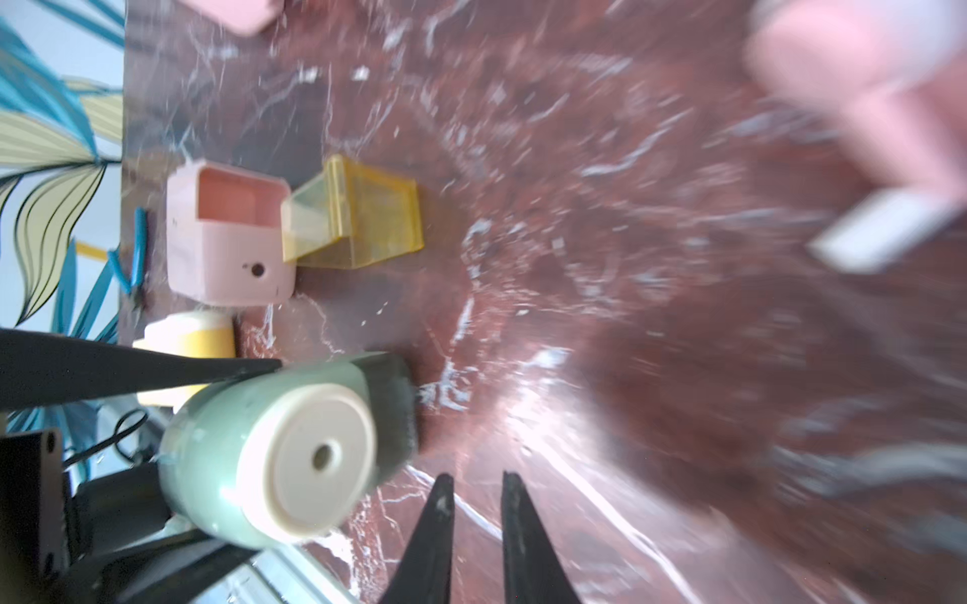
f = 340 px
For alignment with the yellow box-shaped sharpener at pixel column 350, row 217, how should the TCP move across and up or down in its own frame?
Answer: left: 0.053 m / up: 0.053 m
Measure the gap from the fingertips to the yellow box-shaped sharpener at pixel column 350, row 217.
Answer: about 0.107 m
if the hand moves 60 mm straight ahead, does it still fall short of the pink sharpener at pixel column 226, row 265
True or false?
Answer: true
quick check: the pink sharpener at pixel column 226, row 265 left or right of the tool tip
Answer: left
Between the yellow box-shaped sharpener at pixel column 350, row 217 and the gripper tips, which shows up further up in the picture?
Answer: the yellow box-shaped sharpener at pixel column 350, row 217
